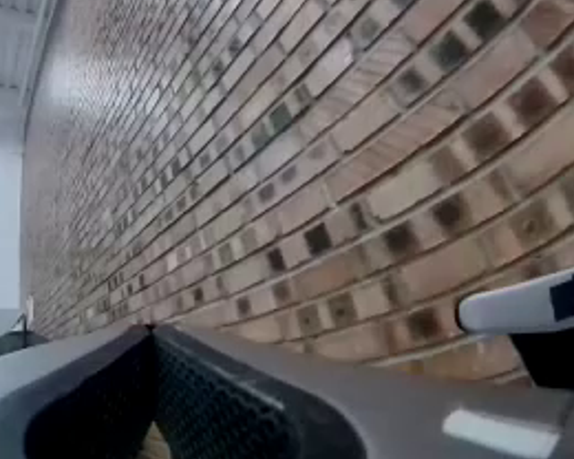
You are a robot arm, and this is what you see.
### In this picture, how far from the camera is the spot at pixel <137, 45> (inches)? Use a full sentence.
The distance from the camera to the spot at pixel <137, 45> is 42.9 inches.

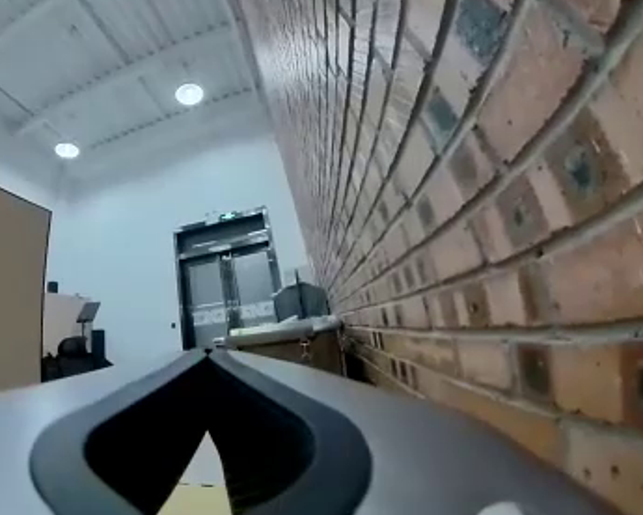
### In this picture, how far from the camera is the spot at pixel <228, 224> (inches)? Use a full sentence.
The distance from the camera to the spot at pixel <228, 224> is 177.0 inches.

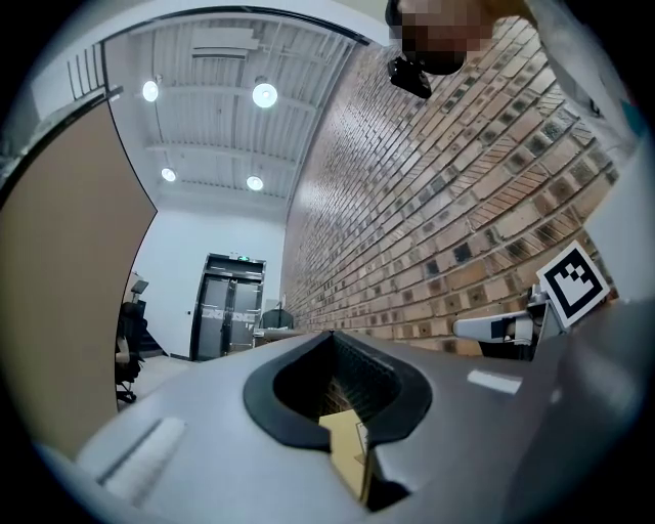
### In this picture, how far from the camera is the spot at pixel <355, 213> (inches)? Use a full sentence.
The distance from the camera to the spot at pixel <355, 213> is 36.3 inches.

